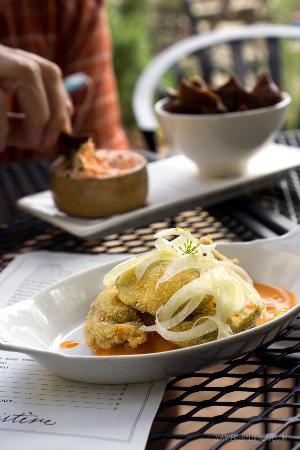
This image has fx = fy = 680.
* **the small bowl of dip near <98, 181> breadth:** 8.5 cm.
